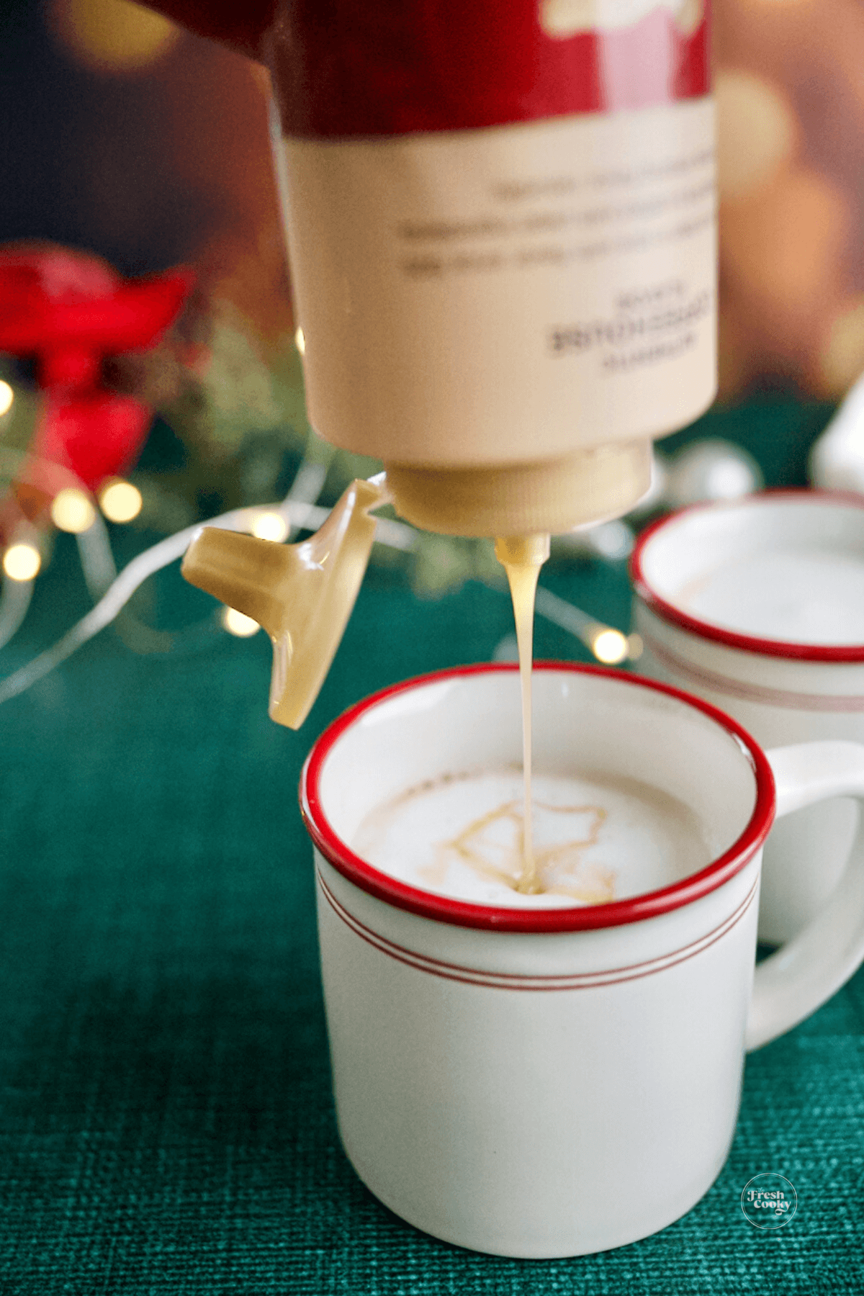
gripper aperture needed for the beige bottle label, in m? 0.071
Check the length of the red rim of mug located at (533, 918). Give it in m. 0.089
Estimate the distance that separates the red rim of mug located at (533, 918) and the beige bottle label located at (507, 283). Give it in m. 0.117
